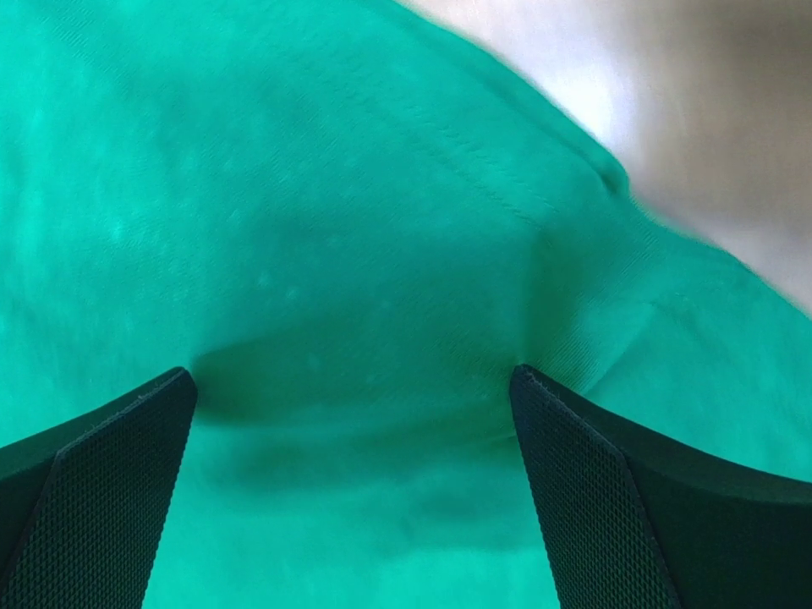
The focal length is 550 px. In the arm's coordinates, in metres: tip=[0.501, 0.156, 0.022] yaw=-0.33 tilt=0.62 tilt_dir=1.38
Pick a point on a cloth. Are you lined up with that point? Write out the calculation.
Cloth: pixel (335, 253)
Spot straight below the gripper: (350, 381)
Error right in the image ≈ -0.003 m
Error up in the image ≈ 0.035 m
Image right, in the arm's axes = (cos(yaw), sin(yaw)) = (cos(-0.33), sin(-0.33)) = (0.946, -0.324)
Image up, in the arm's axes = (-sin(yaw), cos(yaw)) = (0.324, 0.946)
Move = error right × image right + error up × image up = -0.003 × (0.946, -0.324) + 0.035 × (0.324, 0.946) = (0.009, 0.034) m
New position = tip + move = (0.501, 0.156) + (0.009, 0.034) = (0.510, 0.190) m
Distance to move = √(0.009² + 0.034²) = 0.035 m
Lined up (within 0.02 m)? 0.035 ≥ 0.02, so no
